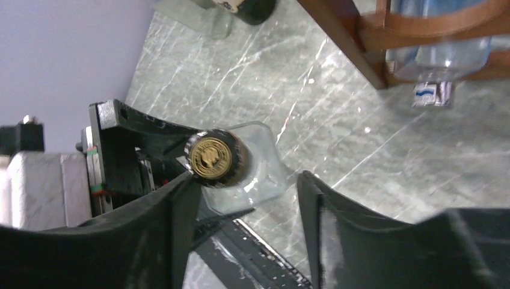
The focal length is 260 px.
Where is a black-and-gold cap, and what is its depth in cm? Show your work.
Location: (216, 153)
Opposite edges: (213, 128), (222, 186)
Size in pixels = √((222 − 213)² + (186 − 128)²) = 59 px
True size ≈ 2.7 cm
Distance = focal length × true size ÷ size in pixels = 260 × 2.7 ÷ 59 = 11.9 cm
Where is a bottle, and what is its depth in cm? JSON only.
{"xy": [432, 64], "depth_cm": 23.2}
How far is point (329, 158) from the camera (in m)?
0.365
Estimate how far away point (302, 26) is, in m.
0.409
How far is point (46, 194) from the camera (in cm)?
10.3
